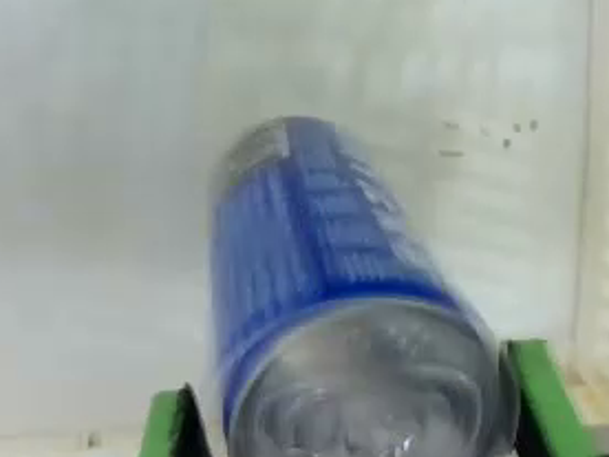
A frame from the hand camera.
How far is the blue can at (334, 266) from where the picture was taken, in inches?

5.5 in

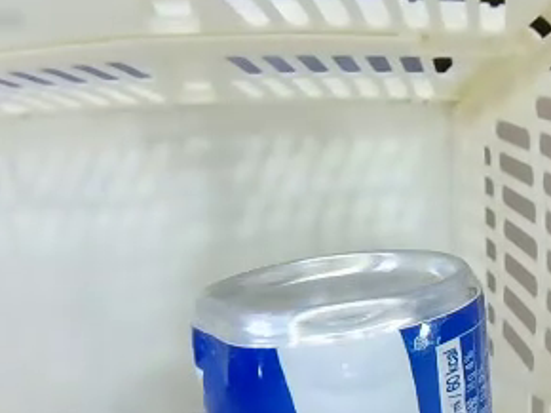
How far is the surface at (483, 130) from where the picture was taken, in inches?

9.9 in

